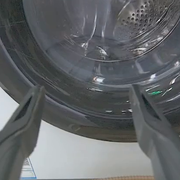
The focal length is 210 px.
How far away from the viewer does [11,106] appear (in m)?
0.443

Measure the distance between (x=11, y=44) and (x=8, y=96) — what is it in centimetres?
12.4

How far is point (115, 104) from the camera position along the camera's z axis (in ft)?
1.281

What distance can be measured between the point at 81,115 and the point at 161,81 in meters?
0.161

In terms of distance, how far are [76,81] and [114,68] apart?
0.081 m

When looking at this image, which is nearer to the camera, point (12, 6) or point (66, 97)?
point (12, 6)

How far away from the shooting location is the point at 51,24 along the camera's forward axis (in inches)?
14.60

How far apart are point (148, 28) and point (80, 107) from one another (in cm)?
19.0

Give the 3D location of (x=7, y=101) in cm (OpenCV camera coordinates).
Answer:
(-16.8, 2.4, 43.9)

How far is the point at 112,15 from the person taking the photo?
374 mm

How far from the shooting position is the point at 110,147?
49.9 centimetres

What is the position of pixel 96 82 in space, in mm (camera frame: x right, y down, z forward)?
(12, -14, 414)

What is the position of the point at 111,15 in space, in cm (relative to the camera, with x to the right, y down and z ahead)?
(3.9, -13.3, 37.4)

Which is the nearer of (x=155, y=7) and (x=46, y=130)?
(x=155, y=7)

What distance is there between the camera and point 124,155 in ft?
1.682

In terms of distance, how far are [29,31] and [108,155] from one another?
1.098 ft

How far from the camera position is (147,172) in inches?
21.55

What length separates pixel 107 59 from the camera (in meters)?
0.415

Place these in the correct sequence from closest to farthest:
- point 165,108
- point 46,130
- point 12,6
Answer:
point 12,6, point 165,108, point 46,130

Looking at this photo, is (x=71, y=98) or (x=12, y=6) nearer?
(x=12, y=6)

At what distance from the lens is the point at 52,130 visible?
0.477 m

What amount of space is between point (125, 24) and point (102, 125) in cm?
19.2

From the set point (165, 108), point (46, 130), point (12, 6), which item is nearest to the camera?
point (12, 6)
